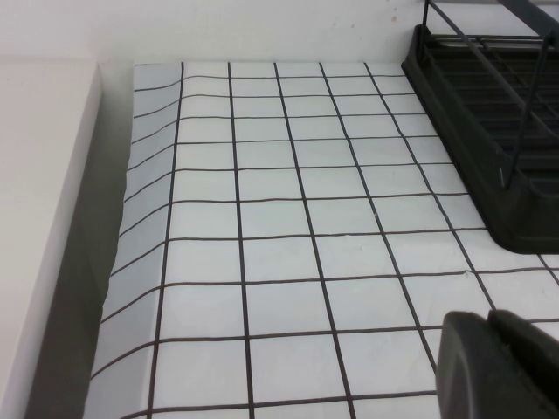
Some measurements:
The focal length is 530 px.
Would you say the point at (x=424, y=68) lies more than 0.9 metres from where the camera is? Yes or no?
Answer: no
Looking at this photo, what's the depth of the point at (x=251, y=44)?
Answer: From where the picture was taken, the point at (x=251, y=44) is about 0.587 metres away.
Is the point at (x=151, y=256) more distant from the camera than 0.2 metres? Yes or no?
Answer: yes
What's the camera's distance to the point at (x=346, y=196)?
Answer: Seen from the camera, the point at (x=346, y=196) lies at a depth of 0.415 metres.
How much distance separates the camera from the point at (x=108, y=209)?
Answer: Along the camera's viewing axis, the point at (x=108, y=209) is 0.655 metres out.
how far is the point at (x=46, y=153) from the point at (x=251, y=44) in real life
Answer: The distance separating the point at (x=251, y=44) and the point at (x=46, y=153) is roughly 0.254 metres.
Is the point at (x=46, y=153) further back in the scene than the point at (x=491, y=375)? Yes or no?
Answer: yes
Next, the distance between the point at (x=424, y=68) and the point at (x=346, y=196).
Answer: distance from the point at (x=424, y=68) to the point at (x=346, y=196) is roughly 0.213 metres
